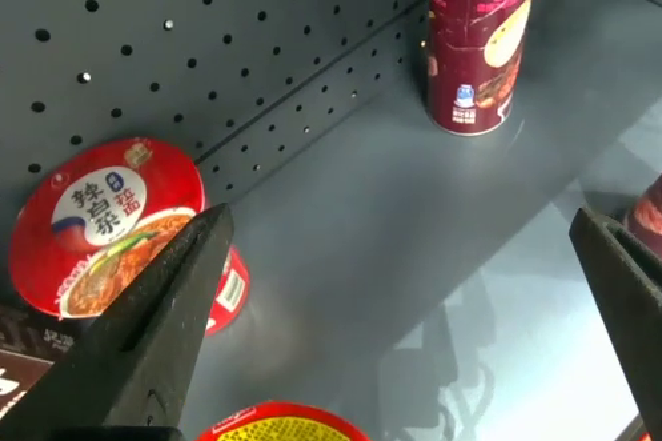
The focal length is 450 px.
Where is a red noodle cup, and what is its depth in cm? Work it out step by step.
Position in the image: (105, 212)
Edges: (23, 297), (170, 145)
Span in the image = sqrt((170 - 23)^2 + (297 - 145)^2) = 211 px
Real span: about 9.8 cm
Distance from the camera = focal length * real span / span in the image = 450 * 9.8 / 211 = 20.9 cm
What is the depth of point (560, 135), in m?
0.329
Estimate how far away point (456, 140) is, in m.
0.338
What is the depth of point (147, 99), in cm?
24.3
